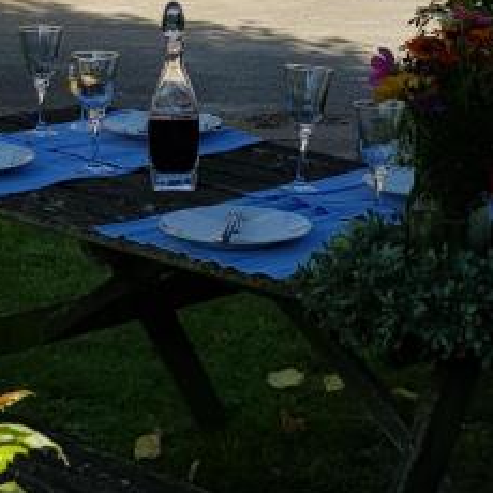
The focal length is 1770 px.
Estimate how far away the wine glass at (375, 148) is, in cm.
360.5
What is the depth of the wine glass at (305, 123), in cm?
386.7
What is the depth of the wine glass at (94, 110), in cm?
409.8
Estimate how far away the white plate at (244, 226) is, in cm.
336.9
